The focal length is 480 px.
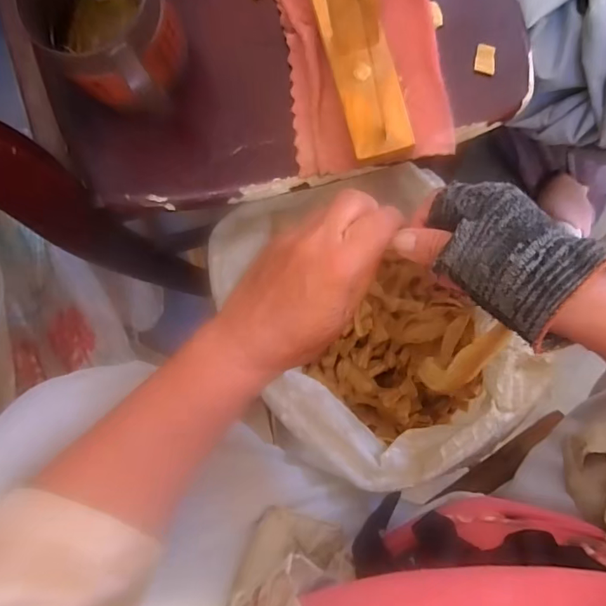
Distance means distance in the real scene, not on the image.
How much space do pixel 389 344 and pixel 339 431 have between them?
229 mm

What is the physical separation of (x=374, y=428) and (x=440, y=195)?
16.36 inches

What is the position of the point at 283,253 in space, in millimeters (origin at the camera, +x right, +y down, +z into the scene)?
(-10, -29, 283)

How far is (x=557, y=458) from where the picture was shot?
0.42 m

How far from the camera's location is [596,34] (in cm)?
46.0

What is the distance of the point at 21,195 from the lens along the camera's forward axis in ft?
1.17

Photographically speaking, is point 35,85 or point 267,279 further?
point 35,85

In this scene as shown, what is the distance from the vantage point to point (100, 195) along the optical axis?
16.16 inches

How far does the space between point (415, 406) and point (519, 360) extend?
0.754 feet

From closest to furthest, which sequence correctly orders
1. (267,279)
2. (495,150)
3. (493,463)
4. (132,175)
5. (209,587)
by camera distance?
(267,279), (209,587), (132,175), (493,463), (495,150)

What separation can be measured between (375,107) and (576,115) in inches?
12.97

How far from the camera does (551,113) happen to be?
558 mm

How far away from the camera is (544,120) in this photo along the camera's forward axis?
566mm

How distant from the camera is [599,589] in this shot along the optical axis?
204mm

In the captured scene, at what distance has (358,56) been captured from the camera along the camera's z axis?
0.36 meters

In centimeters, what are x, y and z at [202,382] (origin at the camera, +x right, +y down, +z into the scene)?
(-5.6, 4.6, 28.1)

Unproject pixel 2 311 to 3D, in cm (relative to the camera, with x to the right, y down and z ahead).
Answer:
(-39.1, 1.2, 66.7)

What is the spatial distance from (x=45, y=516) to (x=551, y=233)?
0.986ft

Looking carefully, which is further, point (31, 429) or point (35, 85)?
point (35, 85)

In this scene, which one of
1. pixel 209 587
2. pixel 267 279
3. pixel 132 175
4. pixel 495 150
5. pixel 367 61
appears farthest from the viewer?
pixel 495 150

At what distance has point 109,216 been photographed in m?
0.47

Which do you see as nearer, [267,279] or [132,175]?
[267,279]

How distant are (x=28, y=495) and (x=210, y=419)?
99mm
